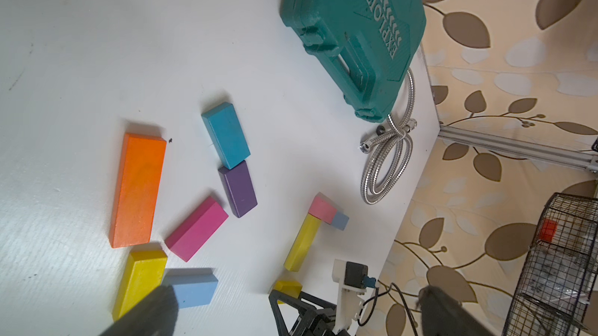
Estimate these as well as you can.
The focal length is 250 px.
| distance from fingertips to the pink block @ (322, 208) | 325 mm |
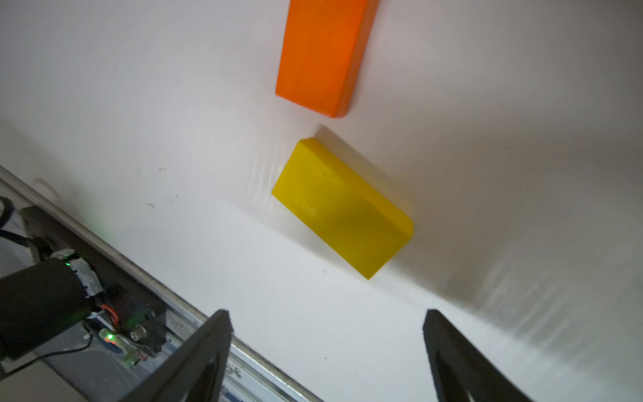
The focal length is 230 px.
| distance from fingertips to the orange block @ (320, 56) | 101 mm |
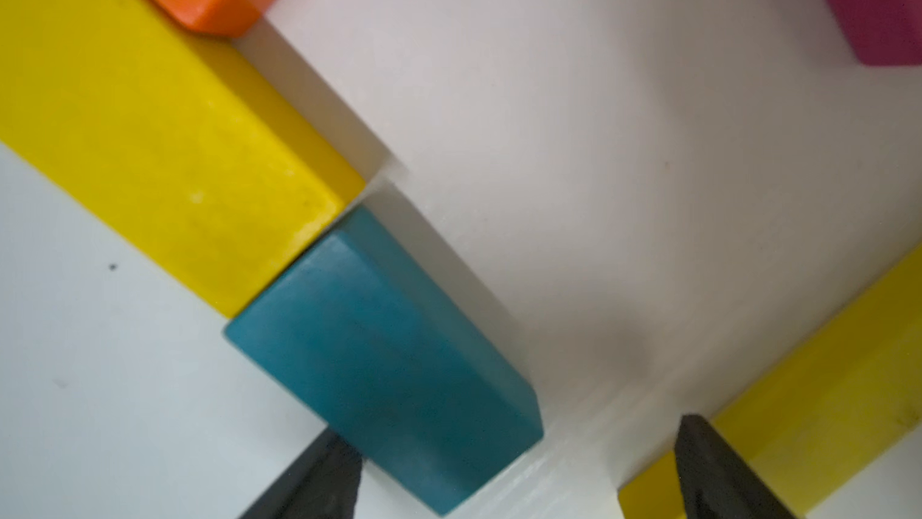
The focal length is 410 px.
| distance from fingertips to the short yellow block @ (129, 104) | 94 mm |
